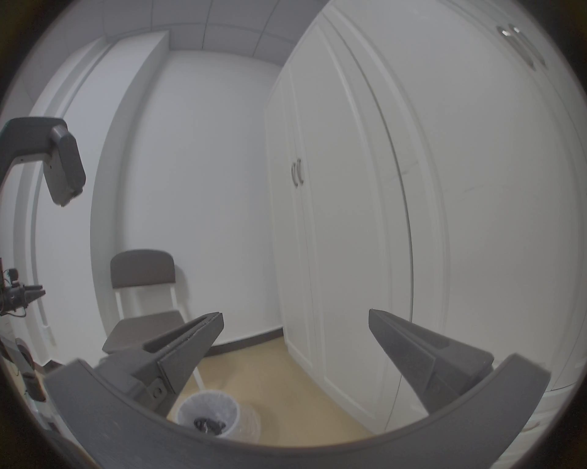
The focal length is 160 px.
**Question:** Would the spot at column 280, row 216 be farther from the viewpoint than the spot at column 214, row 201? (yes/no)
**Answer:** no

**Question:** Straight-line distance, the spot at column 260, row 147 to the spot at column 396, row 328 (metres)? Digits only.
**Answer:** 1.411

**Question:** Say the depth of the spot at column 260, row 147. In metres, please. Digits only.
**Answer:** 1.198

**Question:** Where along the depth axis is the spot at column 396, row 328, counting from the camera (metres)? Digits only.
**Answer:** 0.065

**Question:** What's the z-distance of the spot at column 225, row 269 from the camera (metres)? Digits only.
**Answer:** 1.024

